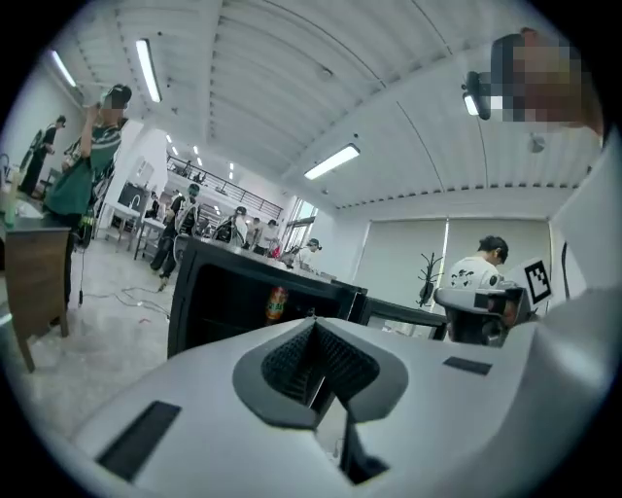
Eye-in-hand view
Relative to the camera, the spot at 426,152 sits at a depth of 1.35 m.
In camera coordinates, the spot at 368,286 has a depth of 2.90 m.
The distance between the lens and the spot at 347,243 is 3.48 m.
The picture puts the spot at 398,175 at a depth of 1.96 m.
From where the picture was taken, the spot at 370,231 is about 3.15 m away.
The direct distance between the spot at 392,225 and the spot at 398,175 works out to 1.09 m.
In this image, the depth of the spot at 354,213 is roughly 3.50 m.
